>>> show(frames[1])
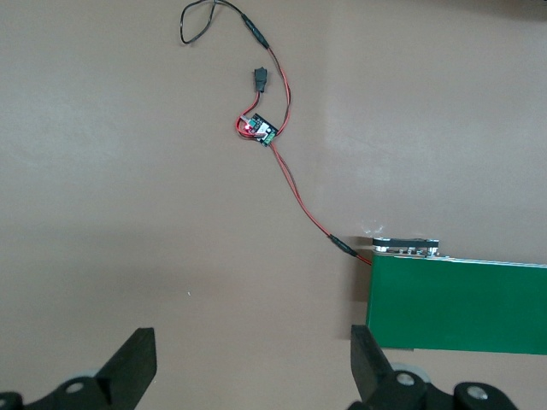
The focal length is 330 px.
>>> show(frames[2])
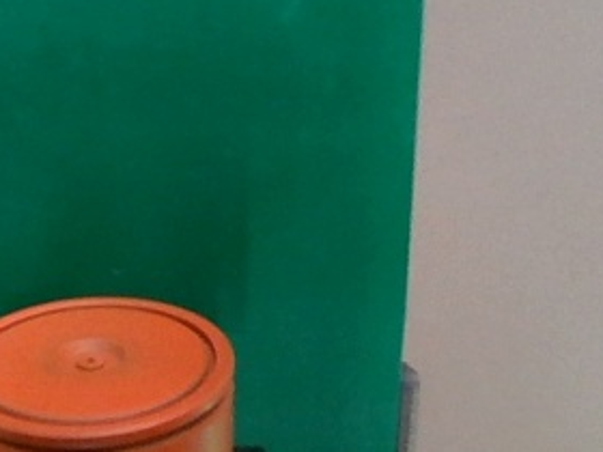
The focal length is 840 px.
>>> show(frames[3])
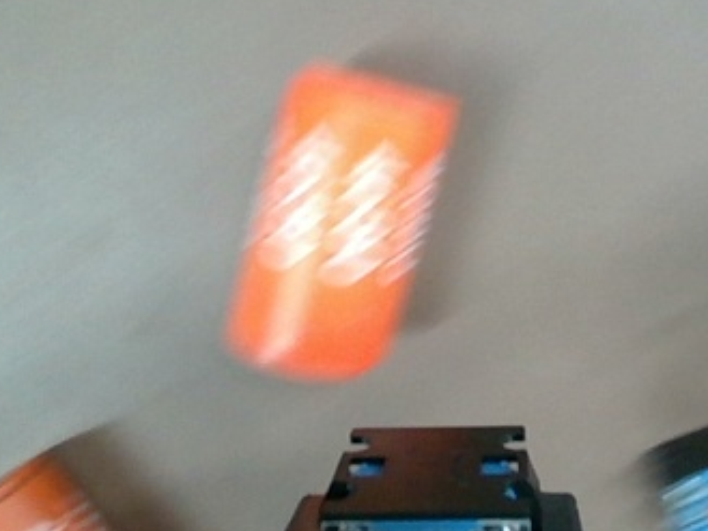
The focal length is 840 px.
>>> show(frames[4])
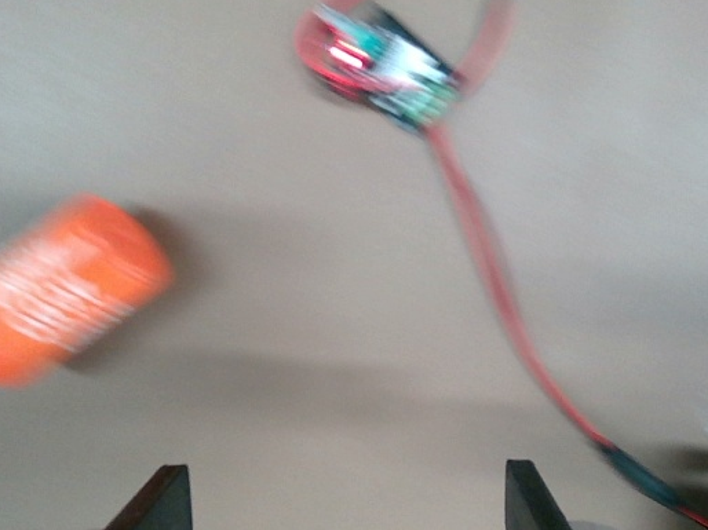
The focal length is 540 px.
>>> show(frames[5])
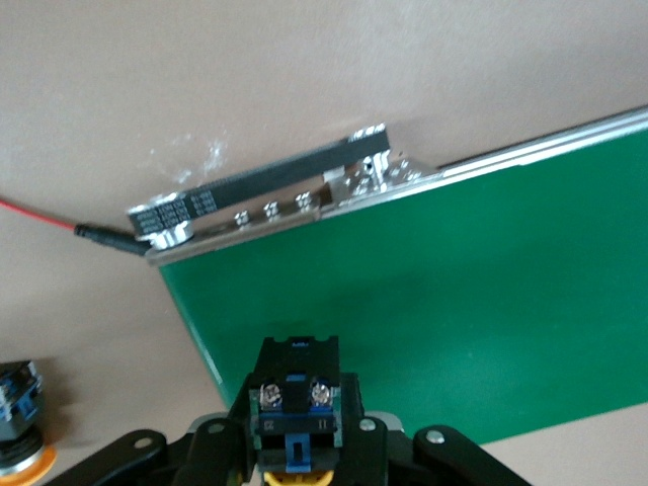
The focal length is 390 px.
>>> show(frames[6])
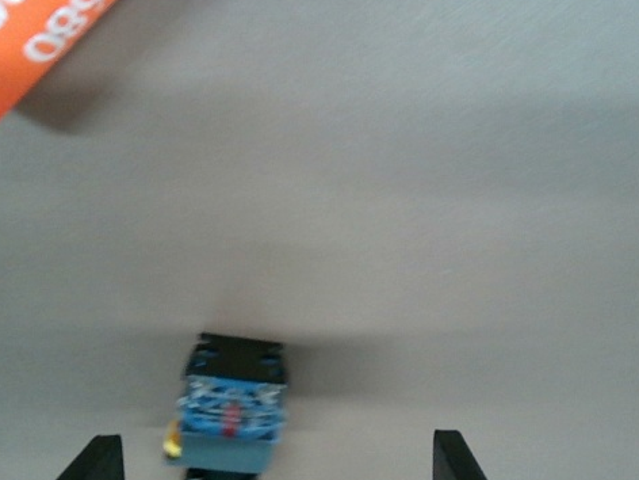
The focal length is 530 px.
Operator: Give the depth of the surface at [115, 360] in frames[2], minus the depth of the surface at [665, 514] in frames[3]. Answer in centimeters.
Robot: -14.7 centimeters.
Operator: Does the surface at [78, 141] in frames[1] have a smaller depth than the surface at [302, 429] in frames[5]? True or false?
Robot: False.
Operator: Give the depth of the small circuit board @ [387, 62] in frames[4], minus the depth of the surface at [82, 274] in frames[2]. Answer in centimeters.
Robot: 6.4 centimeters.
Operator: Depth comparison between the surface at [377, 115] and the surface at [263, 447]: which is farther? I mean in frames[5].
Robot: The surface at [377, 115].
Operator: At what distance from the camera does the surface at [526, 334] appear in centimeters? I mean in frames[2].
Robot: 31.7 centimeters.
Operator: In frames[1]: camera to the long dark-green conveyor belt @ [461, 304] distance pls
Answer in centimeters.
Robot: 53.3 centimeters.
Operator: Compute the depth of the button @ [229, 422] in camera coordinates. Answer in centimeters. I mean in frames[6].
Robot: 18.1 centimeters.
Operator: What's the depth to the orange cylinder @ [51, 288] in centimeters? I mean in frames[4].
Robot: 22.3 centimeters.
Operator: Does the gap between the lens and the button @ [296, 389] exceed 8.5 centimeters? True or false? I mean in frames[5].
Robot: True.
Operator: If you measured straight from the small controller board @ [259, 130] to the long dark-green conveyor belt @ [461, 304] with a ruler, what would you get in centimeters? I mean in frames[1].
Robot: 43.7 centimeters.
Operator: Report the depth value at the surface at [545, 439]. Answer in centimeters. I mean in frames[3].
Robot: 27.6 centimeters.
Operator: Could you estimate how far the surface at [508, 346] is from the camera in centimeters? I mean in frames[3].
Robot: 27.1 centimeters.
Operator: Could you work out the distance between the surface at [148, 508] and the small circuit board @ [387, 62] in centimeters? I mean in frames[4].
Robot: 19.6 centimeters.
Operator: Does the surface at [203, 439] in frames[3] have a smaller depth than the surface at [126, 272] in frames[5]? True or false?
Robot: False.
